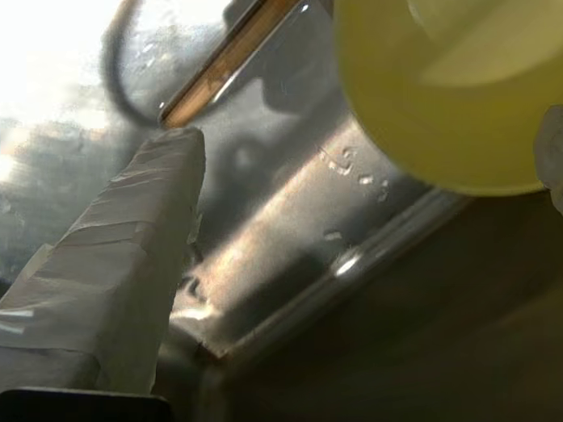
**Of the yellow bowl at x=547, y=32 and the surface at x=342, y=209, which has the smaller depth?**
the yellow bowl at x=547, y=32

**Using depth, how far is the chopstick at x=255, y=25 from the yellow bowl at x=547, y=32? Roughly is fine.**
0.10 m

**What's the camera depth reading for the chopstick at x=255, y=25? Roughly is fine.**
0.18 m, roughly.

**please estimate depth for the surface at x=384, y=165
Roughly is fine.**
Its depth is about 0.22 m.

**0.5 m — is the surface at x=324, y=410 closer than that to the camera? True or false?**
true

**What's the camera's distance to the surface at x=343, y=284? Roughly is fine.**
The camera is 0.25 m from the surface at x=343, y=284.

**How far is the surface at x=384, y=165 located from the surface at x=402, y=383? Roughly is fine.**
0.09 m

